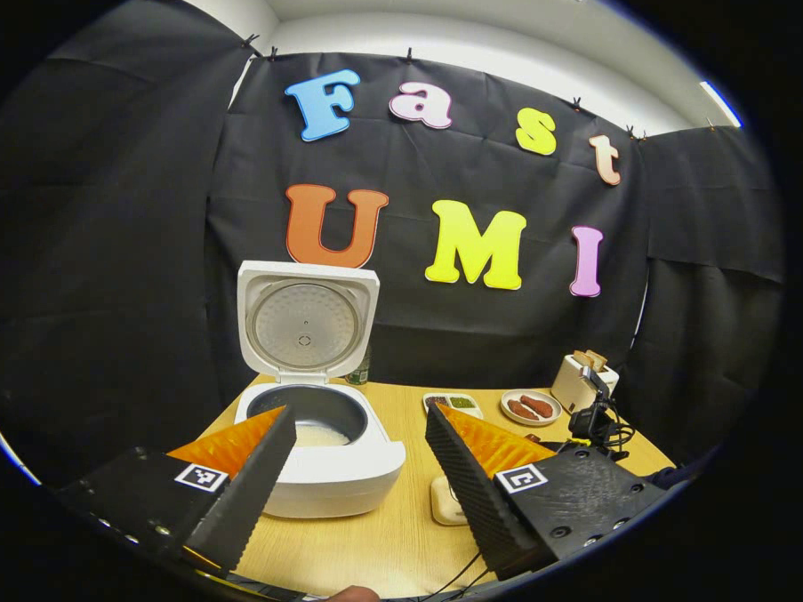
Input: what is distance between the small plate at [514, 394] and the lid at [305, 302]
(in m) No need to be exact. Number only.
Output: 0.67
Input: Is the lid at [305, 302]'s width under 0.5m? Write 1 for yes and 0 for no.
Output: 1
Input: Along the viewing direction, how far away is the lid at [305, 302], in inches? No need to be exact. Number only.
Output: 17
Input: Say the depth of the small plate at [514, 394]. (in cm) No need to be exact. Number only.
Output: 71
